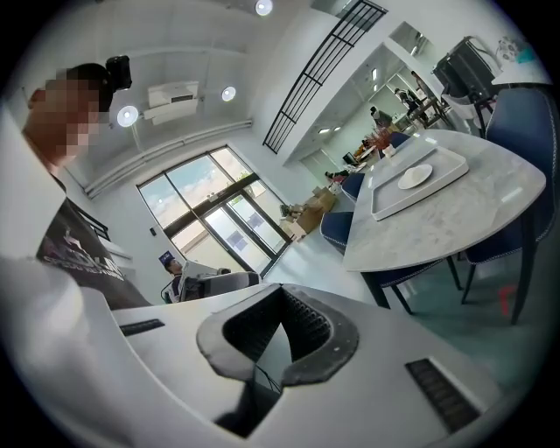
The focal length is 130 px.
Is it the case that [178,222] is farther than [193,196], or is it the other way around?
[193,196]

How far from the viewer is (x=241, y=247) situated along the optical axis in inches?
137.96

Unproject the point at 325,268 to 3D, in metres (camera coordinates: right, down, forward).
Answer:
(0.652, 0.718, 1.840)

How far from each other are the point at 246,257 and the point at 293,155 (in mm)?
4426

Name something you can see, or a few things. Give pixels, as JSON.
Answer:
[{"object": "plate", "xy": [416, 177]}]

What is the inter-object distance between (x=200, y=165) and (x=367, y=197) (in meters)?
4.712

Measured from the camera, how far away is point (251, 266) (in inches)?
135.06

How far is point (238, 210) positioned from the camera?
12.608ft

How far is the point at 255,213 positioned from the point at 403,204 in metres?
3.899

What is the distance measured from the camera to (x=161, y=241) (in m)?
2.421

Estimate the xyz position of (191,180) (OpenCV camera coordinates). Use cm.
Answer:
(-274.8, -118.4, 348.1)

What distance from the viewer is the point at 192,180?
349.3cm

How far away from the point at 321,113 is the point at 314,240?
3.754m

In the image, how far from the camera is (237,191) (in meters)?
4.032

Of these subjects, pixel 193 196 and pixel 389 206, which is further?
pixel 193 196

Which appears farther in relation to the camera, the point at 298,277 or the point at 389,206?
the point at 298,277

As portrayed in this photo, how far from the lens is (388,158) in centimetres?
81.7

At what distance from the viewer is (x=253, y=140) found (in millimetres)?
4947
